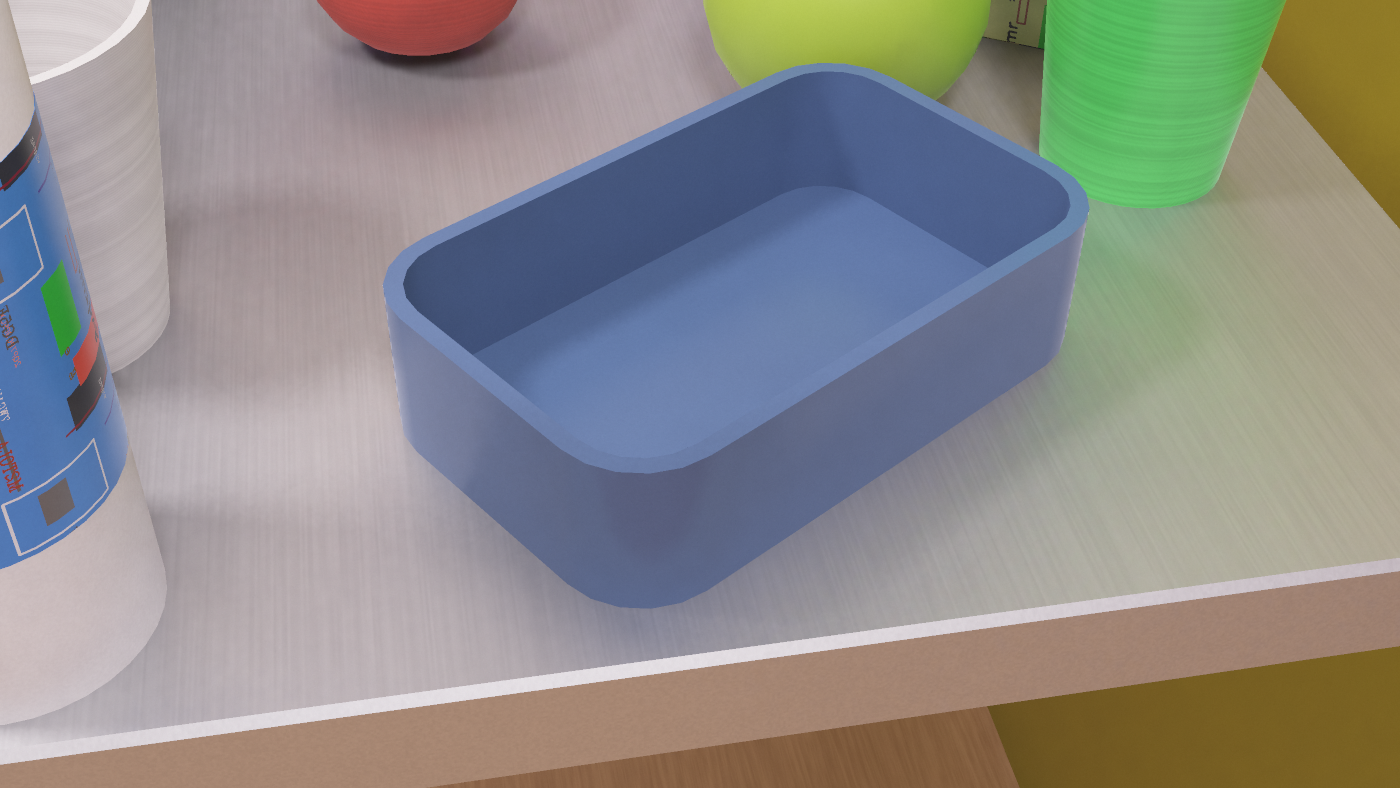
Along the camera's viewing axis, the tray near <725, 319> is 422 mm out.
The distance between the lens and the point at <649, 502> is 334 mm.
The point at <166, 201> has a depth from the camera of 462 mm.
Seen from the camera, the point at <888, 30> lies at a depth of 446 mm.
Compared with the point at <113, 327>, the point at <1047, 152> is farther from the lens by 77 mm.
From where the picture was taken, the point at <711, 552> is about 351 mm away.
The point at <879, 700> lies at roughly 363 mm from the camera.
